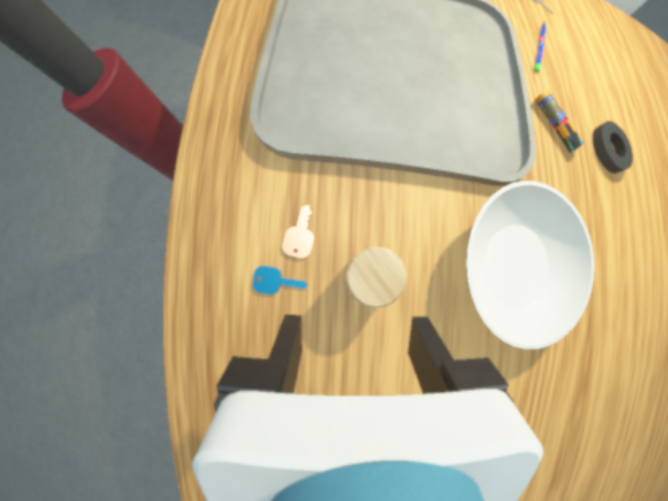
Input: The tray seen at <397, 86> is how far from the camera? I need it in mm.
Output: 271 mm
Input: Could you check which is nearer to the camera, the bowl seen at <530, 265> or the cylinder seen at <375, 277>?
Output: the cylinder
Input: Between the surface at <210, 104> and the bowl seen at <530, 265>, what's the distance? I need it in mm.
Output: 338 mm
Input: Now find how far the battery seen at <559, 121> is from the tray seen at <397, 86>. I need it in mm.
Output: 179 mm
Input: How far off is the key seen at <299, 237> from whoever took this picture? I need it in mm.
Output: 256 mm
